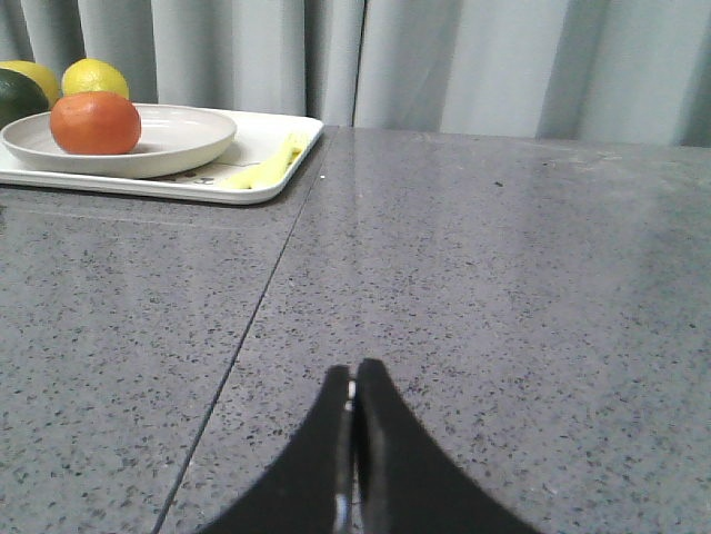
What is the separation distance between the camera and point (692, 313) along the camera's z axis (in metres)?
0.30

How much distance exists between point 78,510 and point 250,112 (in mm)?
547

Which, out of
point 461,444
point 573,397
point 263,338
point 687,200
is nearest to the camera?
point 461,444

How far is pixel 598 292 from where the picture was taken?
31.9cm

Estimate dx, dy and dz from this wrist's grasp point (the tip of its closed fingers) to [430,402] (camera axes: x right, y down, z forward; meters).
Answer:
(0.029, 0.029, 0.109)

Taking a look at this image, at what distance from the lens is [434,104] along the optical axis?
68.6 centimetres

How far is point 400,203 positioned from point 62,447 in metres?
0.31

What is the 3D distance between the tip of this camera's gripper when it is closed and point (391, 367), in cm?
13.2

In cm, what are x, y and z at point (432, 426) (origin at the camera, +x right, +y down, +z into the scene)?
(2.9, 6.7, 21.4)

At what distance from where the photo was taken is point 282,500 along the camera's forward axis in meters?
0.07

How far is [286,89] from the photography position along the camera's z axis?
0.68m

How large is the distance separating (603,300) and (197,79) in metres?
0.58

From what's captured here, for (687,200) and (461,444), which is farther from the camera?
(687,200)

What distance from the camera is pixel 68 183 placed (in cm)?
43.7

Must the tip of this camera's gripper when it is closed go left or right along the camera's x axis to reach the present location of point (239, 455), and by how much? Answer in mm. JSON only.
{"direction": "left", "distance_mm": 44}

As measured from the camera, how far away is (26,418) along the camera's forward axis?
212mm

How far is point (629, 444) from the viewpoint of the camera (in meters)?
0.21

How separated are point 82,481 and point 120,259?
174 mm

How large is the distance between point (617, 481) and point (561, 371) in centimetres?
6.2

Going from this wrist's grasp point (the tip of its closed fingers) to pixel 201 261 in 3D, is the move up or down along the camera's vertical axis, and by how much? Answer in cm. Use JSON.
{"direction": "up", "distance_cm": 2.8}

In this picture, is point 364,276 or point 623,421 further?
point 364,276

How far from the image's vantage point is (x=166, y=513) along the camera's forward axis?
0.18 metres

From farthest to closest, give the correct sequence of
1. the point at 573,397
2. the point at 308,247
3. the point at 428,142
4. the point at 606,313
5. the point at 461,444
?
the point at 428,142
the point at 308,247
the point at 606,313
the point at 573,397
the point at 461,444

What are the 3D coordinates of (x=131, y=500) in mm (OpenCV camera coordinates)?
(-75, 80, 180)

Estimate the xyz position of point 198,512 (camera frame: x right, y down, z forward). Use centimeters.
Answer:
(-5.2, 8.3, 17.7)

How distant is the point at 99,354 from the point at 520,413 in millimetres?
187

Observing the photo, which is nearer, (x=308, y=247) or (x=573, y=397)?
(x=573, y=397)
